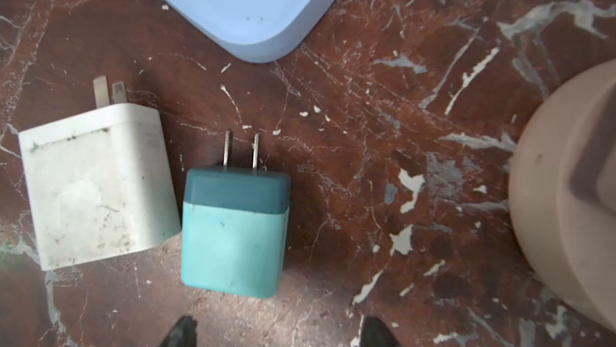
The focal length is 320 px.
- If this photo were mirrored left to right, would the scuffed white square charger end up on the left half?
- no
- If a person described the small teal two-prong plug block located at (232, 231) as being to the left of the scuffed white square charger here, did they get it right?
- no
